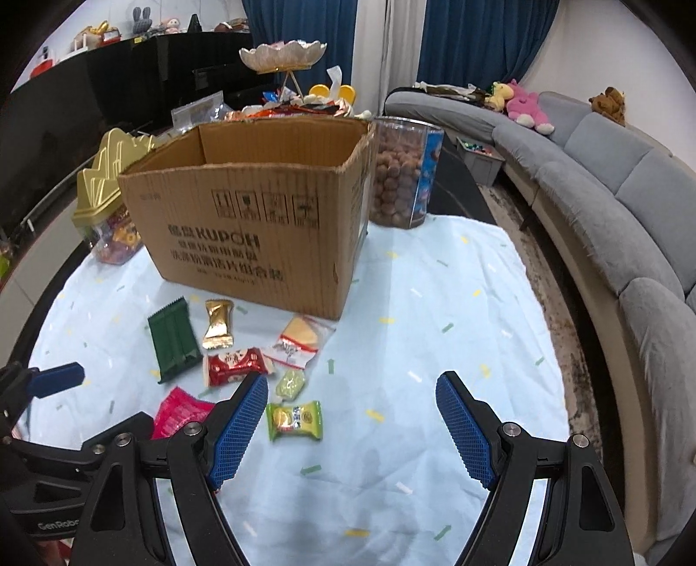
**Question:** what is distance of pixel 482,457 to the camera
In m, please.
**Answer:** approx. 0.066 m

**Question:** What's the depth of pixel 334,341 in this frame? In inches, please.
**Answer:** approx. 9.5 in

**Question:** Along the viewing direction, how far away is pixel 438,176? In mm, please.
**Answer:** approx. 504 mm

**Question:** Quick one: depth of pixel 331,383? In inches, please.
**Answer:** approx. 8.5 in

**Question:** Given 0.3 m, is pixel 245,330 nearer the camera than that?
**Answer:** yes

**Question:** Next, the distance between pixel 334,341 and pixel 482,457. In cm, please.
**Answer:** approx. 18.4 cm

